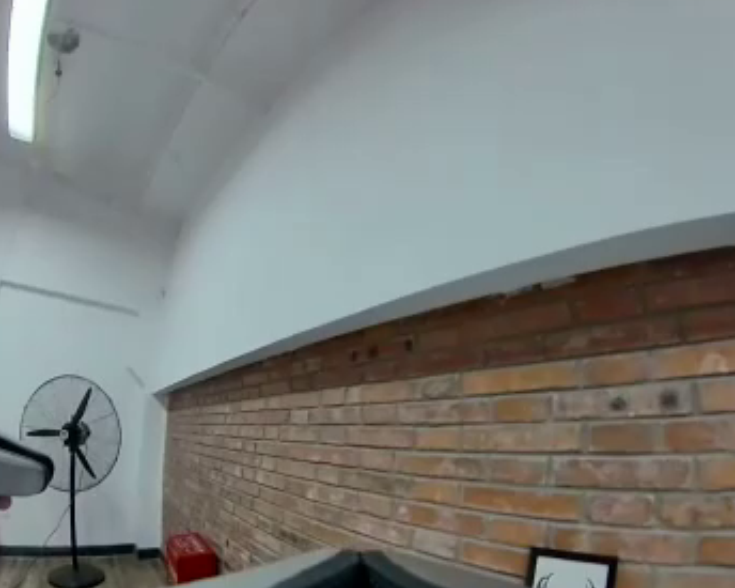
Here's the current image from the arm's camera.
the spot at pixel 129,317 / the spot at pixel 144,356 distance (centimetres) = 37
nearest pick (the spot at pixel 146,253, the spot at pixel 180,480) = spot at pixel 180,480
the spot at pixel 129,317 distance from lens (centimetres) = 248
